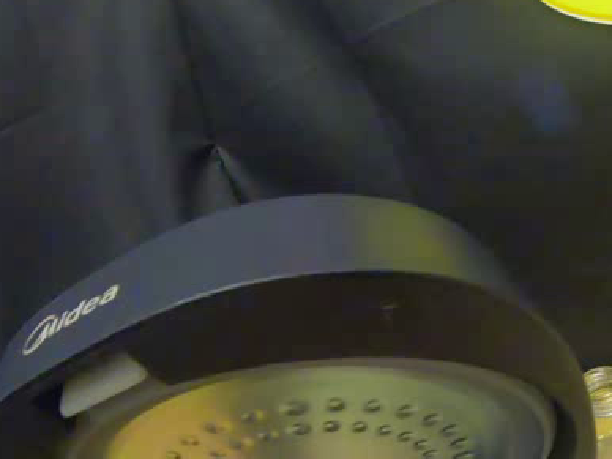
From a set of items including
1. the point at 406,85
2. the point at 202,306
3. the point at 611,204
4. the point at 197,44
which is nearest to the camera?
the point at 202,306

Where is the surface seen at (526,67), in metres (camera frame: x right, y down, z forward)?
(0.198, -0.188, 0.439)

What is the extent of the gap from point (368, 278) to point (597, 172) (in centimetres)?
41.9

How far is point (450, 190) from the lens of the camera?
55.3cm

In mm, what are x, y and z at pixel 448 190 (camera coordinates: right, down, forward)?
(159, -52, 555)

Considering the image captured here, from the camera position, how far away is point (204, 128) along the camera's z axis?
92.2 centimetres

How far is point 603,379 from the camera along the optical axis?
275 millimetres

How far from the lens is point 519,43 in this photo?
437 millimetres

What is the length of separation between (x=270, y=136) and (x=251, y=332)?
0.73m

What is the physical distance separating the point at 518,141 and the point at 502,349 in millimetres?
420

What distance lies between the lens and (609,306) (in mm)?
457

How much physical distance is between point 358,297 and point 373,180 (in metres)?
0.60

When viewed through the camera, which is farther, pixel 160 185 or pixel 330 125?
pixel 160 185

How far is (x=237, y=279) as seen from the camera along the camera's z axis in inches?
3.80

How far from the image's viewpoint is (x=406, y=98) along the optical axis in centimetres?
56.5

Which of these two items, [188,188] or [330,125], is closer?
[330,125]

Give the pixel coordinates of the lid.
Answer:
(289,421)

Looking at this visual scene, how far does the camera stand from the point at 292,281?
9.5 centimetres
